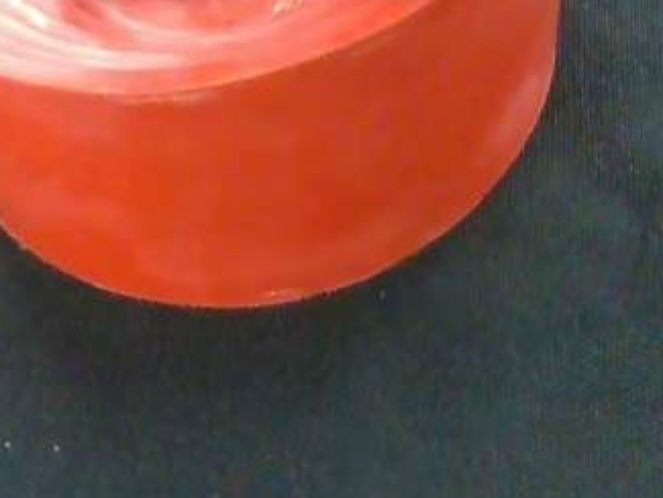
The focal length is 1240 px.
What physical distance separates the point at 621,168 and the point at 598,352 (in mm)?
27

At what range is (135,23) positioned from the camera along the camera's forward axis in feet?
0.50

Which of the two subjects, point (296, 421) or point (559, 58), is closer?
point (296, 421)

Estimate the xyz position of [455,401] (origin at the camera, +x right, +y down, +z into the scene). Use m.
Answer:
(0.015, 0.019, 0.157)

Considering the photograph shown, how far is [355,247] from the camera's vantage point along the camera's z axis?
0.16 meters

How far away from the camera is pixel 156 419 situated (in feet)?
0.52

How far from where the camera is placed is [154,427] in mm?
158

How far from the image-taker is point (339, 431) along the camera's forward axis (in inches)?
6.15

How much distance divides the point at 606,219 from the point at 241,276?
4.9 centimetres

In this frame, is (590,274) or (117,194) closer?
(117,194)

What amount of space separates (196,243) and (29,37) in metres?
0.03

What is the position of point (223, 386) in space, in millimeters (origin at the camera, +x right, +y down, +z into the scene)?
(-14, 18, 160)

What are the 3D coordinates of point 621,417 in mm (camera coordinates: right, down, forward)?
(34, 20, 155)

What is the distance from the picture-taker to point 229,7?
0.500 ft

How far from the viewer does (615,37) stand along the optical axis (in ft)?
0.60

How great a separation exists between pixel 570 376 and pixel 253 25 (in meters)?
0.06

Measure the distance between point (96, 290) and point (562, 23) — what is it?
7.8 cm

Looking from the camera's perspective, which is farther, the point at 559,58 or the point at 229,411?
the point at 559,58

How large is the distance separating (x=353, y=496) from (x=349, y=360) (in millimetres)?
18

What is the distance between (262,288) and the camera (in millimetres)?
161

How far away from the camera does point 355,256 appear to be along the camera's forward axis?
0.524 ft
